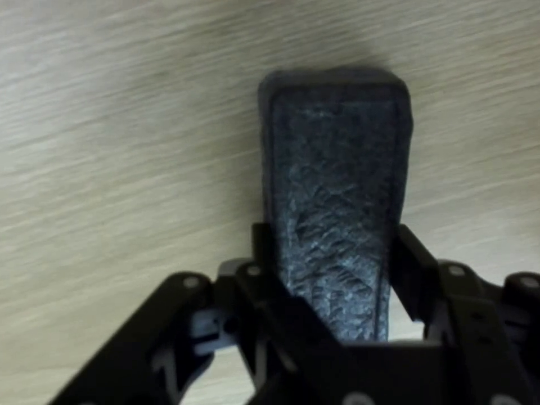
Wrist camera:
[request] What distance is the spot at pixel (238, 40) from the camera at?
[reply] 14.8 cm.
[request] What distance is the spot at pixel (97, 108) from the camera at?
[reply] 15.3 cm.
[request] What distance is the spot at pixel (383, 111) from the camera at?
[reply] 13.4 cm.
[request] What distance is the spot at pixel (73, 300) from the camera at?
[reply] 18.5 cm.
